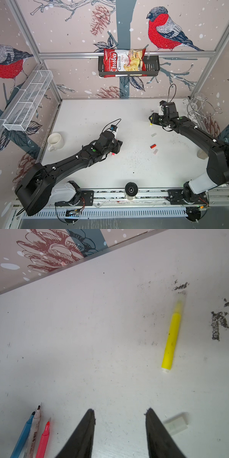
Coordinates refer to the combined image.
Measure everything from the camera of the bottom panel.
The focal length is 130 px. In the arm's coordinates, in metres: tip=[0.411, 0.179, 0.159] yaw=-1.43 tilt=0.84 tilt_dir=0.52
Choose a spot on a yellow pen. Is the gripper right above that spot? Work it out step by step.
Yellow pen: pixel (171, 340)
Spot straight below the gripper: (152, 397)
Error right in the picture ≈ 0.041 m
Error up in the picture ≈ 0.088 m
Picture right, in the arm's axes = (cos(yaw), sin(yaw)) = (cos(-1.43), sin(-1.43)) = (0.140, -0.990)
Picture up, in the arm's axes = (-sin(yaw), cos(yaw)) = (0.990, 0.140)
Move = error right × picture right + error up × picture up = 0.041 × (0.140, -0.990) + 0.088 × (0.990, 0.140) = (0.093, -0.028) m
Target = tip + move = (0.411, 0.179) + (0.093, -0.028) = (0.504, 0.151) m
Distance to move = √(0.093² + (-0.028)²) = 0.097 m
Lined up (within 0.02 m)? 0.097 ≥ 0.02, so no
